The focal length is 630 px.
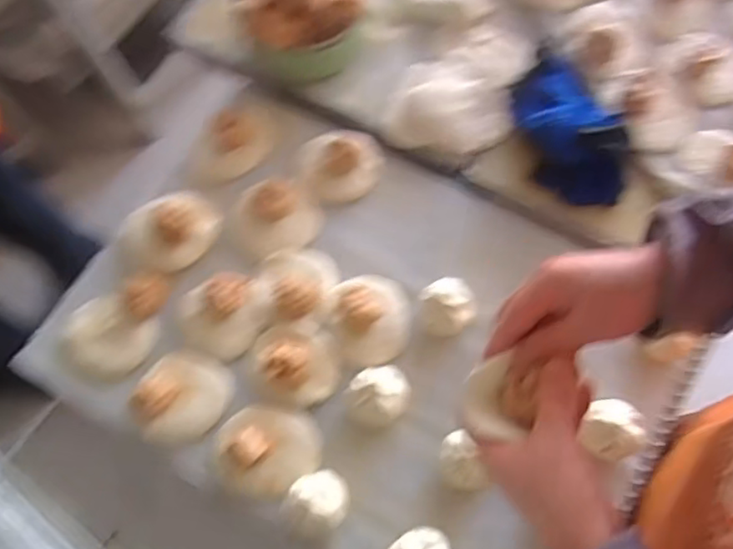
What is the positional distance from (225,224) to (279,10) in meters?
0.23

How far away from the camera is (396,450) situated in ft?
1.98

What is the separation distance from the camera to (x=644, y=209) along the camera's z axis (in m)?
0.65

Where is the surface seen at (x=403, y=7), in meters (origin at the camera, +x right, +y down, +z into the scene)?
(0.049, -0.318, 0.789)

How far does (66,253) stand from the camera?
1.42m

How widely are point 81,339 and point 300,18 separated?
40.6 cm

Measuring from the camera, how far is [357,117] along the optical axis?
2.429ft

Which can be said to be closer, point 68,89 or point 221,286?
point 221,286

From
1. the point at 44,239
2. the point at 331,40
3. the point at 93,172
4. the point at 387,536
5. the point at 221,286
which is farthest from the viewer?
the point at 93,172

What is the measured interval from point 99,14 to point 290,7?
3.243 feet

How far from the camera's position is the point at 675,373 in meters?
0.60

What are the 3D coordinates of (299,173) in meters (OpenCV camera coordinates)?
(-0.072, -0.110, 0.732)

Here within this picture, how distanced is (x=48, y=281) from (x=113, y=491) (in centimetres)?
86.5

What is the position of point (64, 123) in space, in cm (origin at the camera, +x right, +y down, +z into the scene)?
(-73.2, -36.4, 167.2)

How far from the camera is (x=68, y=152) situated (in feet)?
5.77

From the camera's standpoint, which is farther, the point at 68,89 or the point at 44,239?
the point at 68,89

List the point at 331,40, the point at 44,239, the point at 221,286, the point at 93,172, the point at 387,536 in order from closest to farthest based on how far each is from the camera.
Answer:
the point at 387,536, the point at 221,286, the point at 331,40, the point at 44,239, the point at 93,172

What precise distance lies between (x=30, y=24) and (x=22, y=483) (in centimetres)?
133.8

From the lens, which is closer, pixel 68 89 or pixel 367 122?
pixel 367 122

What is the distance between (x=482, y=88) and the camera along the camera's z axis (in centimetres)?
72.4

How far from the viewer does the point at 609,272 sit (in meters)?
0.39

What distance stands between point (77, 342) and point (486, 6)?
0.60 metres

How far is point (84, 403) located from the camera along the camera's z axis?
65.1cm
